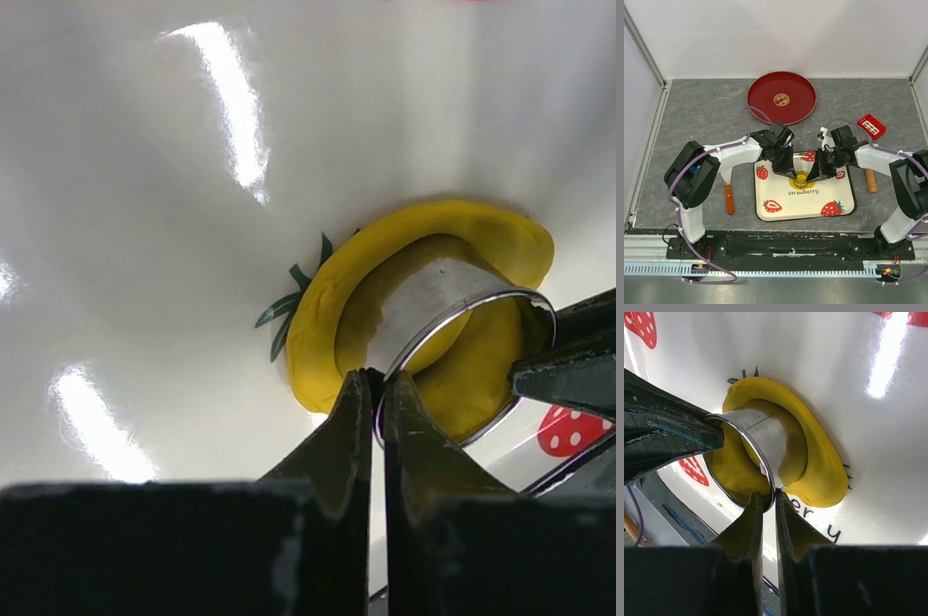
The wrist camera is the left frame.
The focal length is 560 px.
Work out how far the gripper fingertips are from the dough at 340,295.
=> 25 millimetres
